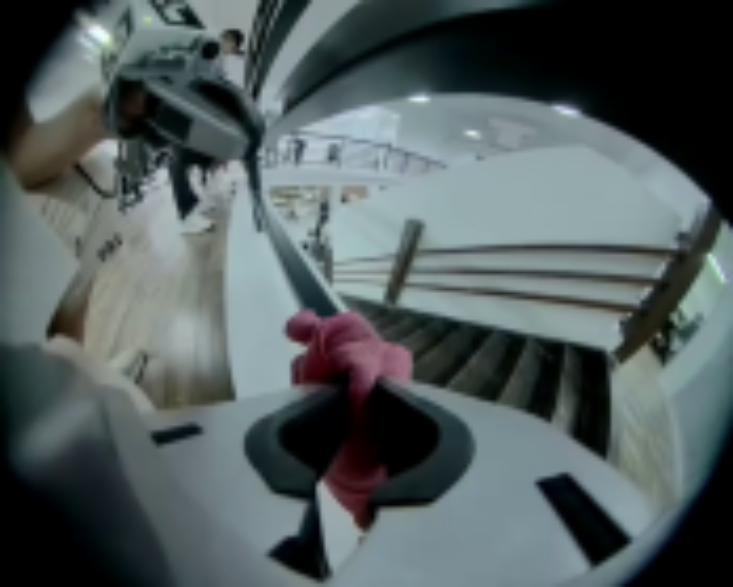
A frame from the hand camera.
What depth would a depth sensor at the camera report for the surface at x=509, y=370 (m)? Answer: 0.88 m
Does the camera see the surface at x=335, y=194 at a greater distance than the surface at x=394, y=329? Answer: yes
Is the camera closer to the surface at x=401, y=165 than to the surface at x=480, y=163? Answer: no
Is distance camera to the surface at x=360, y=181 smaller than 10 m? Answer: yes
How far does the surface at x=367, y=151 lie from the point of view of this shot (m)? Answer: 4.91 m
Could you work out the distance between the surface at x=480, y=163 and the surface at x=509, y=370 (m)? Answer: 1.58 m
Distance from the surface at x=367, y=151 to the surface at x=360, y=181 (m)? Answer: 1.19 m
